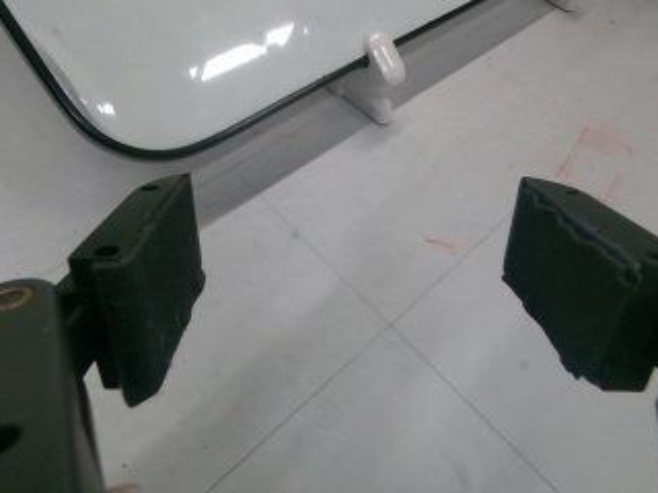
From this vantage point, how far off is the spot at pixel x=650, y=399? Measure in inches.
~6.0 in
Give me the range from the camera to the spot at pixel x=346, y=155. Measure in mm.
~198 mm
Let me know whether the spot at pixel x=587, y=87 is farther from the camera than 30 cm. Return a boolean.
false
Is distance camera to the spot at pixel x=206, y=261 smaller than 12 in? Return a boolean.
true
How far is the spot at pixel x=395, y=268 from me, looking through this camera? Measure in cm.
~17.0 cm
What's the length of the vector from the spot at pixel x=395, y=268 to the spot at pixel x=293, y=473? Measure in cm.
~7.9 cm
